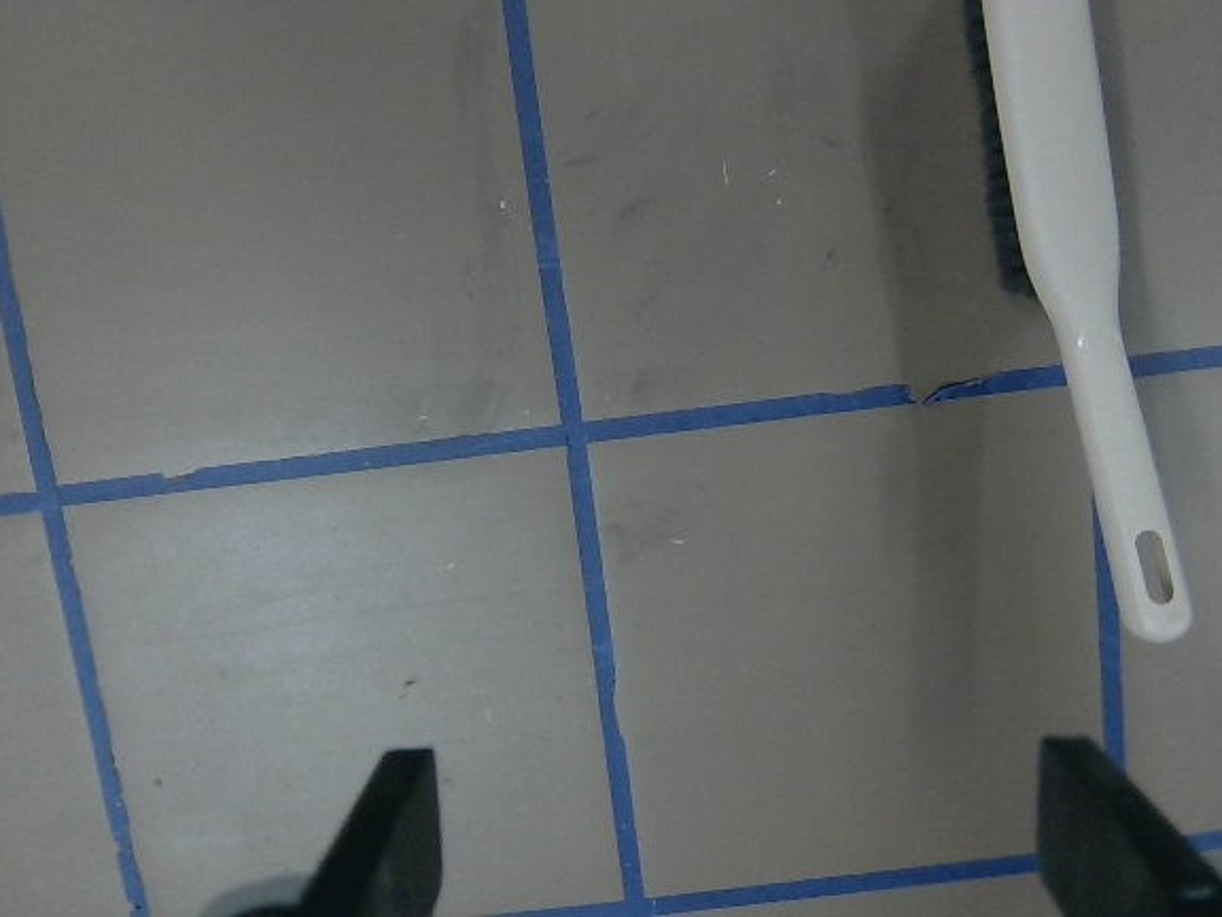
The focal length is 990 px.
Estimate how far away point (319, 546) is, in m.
0.458
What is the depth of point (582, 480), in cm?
45.3
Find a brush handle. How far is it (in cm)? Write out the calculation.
Pixel: (1150, 593)
Edge pixels: (1086, 329), (1163, 640)
Apparent size = √((1163 - 1086)² + (640 - 329)²) = 320 px
True size ≈ 12.2 cm
Depth = focal length × true size / apparent size = 990 × 12.2 / 320 = 37.7 cm
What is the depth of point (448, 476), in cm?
45.3
